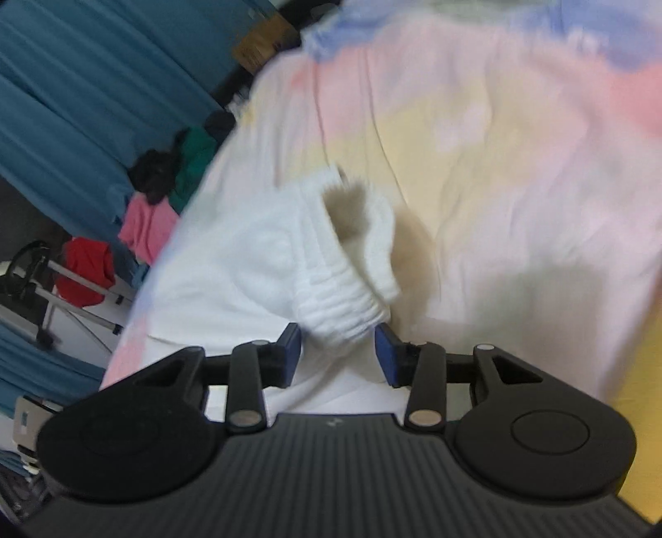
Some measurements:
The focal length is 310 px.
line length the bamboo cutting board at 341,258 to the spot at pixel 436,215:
bamboo cutting board not found
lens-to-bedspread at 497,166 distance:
0.254 meters
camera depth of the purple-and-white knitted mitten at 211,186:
purple-and-white knitted mitten not visible
